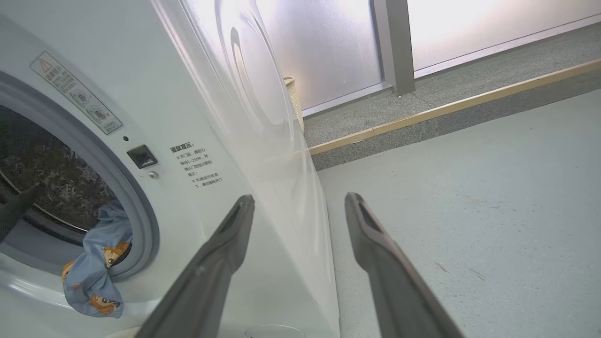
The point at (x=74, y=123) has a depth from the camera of 21.5 centimetres.
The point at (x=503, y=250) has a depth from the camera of 49.3 centimetres.
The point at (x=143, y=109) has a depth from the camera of 19.0 centimetres.
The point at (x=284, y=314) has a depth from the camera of 36.8 centimetres.
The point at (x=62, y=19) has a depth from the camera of 15.4 centimetres.
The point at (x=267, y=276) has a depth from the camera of 31.1 centimetres.
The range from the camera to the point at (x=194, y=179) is 22.6 centimetres.
